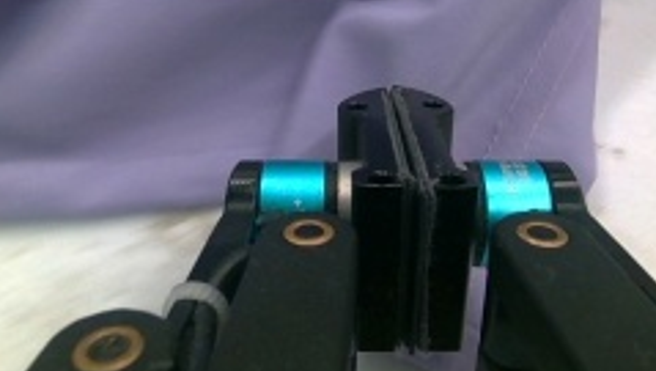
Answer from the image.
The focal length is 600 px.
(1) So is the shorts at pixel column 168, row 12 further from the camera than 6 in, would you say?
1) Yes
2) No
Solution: 2
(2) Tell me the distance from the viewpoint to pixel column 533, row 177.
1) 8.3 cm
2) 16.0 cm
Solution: 1
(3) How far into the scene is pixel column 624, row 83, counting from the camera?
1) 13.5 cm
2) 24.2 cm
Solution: 1
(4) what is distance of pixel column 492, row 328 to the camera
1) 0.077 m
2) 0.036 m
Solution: 1
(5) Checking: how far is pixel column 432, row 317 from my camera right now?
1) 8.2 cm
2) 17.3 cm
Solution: 1
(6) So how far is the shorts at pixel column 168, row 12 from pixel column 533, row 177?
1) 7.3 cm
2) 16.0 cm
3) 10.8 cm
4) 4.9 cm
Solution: 1
